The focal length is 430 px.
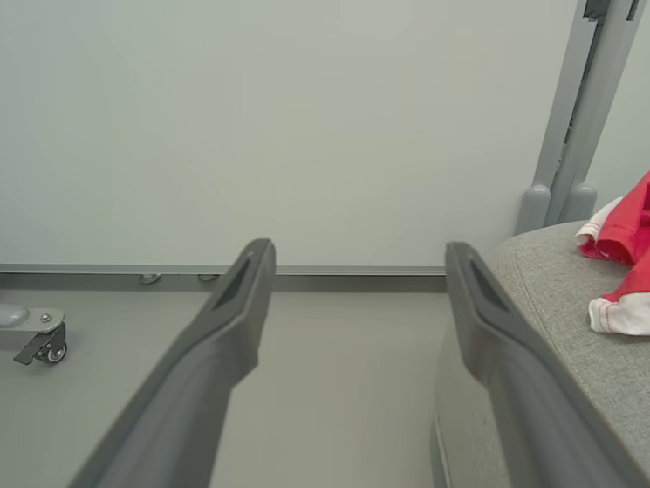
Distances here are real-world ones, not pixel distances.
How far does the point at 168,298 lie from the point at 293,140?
0.405 metres

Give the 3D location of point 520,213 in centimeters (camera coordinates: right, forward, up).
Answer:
(30.5, 65.2, 4.7)

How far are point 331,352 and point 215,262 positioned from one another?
0.827 ft

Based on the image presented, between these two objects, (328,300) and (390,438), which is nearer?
(390,438)

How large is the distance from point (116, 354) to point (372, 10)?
645mm

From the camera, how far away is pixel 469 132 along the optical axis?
587 mm

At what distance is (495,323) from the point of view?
80 millimetres

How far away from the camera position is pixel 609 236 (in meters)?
0.288

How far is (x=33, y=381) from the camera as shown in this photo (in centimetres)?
68.0

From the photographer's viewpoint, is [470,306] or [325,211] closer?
[470,306]

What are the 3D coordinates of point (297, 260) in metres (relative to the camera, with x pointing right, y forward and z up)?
(-0.046, 0.743, -0.029)

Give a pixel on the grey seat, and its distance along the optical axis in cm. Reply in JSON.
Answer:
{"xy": [623, 394], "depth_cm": 23.7}

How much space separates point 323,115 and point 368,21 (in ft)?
0.442

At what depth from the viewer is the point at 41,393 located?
662 mm

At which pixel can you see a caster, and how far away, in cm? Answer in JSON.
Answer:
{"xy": [43, 345], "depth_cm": 67.1}

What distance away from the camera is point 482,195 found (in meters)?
0.645

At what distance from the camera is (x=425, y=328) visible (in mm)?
724

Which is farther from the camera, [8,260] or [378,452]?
[8,260]

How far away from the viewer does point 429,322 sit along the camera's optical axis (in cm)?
73.3
